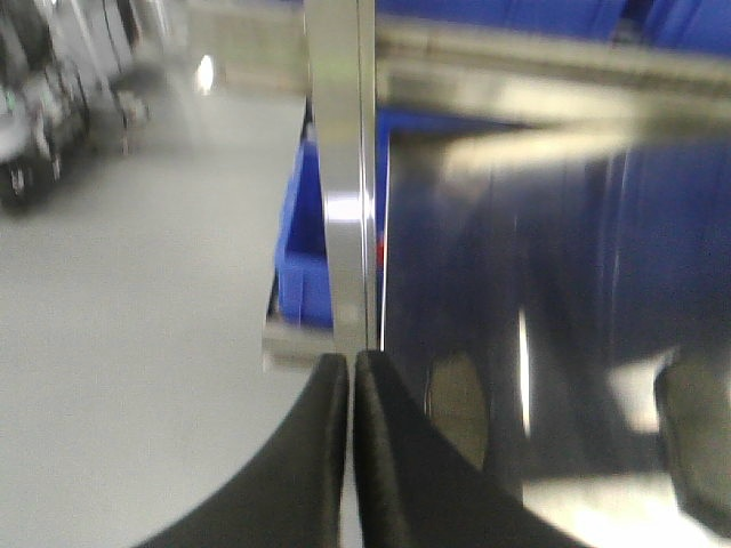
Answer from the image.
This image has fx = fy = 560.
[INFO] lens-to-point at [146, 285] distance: 151.0 centimetres
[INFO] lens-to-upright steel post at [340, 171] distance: 62.9 centimetres
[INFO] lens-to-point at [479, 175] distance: 52.7 centimetres
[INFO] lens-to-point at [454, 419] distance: 32.8 centimetres
